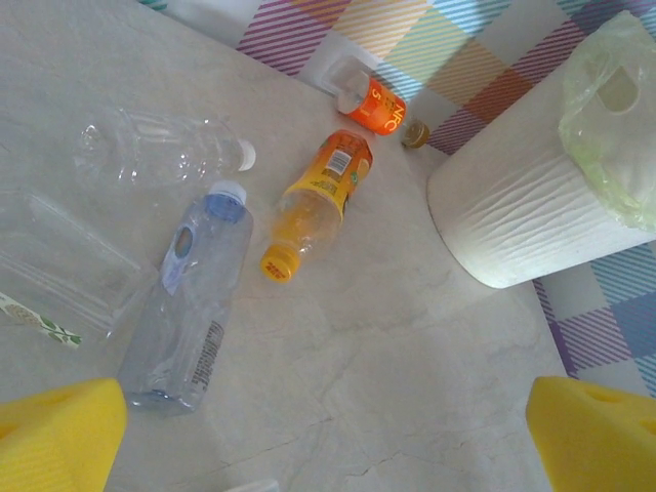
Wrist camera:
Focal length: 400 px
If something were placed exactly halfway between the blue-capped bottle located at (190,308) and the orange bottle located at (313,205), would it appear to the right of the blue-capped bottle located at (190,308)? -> Yes
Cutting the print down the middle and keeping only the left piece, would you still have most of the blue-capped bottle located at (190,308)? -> Yes
